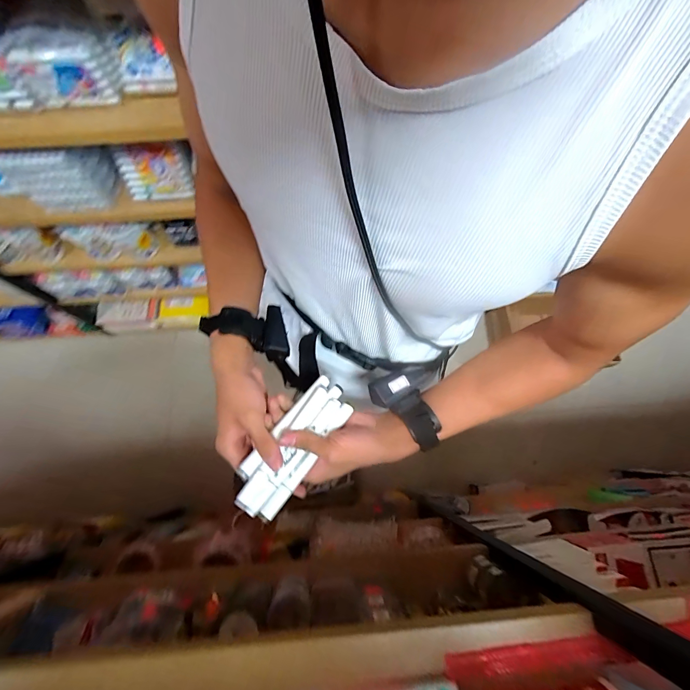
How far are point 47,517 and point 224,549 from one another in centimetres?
109.7

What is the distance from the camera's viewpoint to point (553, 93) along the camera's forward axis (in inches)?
5.88

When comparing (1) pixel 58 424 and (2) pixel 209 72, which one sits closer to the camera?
(2) pixel 209 72

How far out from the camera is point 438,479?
1362mm

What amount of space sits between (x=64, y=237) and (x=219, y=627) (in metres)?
0.998

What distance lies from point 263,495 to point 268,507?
0.013 m

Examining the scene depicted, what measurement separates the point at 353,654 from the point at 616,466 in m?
2.346

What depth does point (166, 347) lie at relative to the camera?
1.568 metres

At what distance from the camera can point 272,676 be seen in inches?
12.85

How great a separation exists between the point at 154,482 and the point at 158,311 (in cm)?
72.7

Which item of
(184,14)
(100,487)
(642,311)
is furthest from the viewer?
(100,487)

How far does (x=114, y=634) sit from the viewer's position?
45.4cm

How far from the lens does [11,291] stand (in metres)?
1.123

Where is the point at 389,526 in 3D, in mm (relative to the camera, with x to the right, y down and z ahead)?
(94, 381, 718)

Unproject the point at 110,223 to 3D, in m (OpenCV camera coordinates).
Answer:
(-0.622, -0.323, 0.909)

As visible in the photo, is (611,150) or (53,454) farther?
(53,454)

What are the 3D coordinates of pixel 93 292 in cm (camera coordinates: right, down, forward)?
(-85.5, -17.9, 116.5)

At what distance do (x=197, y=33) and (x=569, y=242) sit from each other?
259mm

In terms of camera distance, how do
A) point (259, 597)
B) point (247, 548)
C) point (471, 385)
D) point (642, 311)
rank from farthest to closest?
point (247, 548) > point (259, 597) > point (471, 385) > point (642, 311)

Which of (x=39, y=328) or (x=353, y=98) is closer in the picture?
(x=353, y=98)

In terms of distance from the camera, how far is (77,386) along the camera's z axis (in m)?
1.480

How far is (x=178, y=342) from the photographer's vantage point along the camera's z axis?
152.0cm

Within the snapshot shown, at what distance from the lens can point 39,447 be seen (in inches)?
55.06
